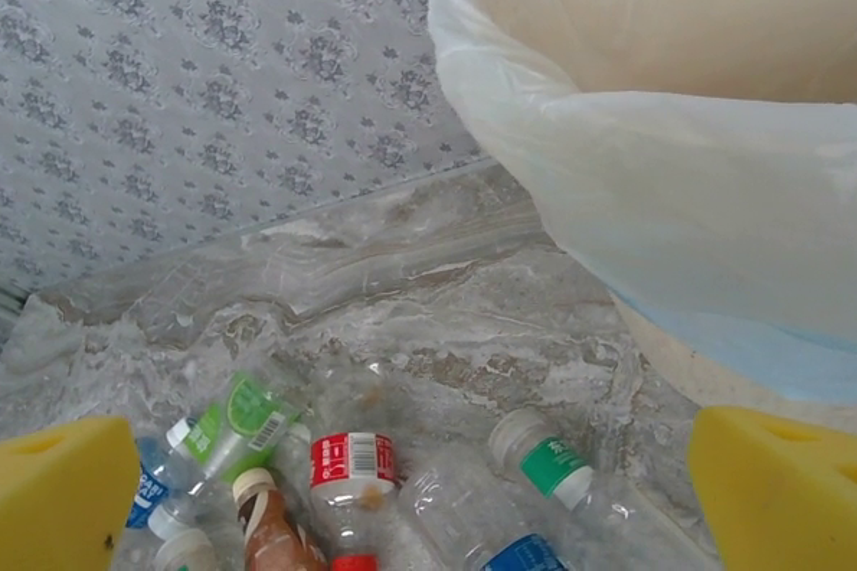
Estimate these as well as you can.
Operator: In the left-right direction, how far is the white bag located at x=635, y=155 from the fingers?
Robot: right by 6.0 centimeters
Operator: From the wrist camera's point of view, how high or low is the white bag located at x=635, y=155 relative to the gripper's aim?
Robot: up by 2.5 centimeters
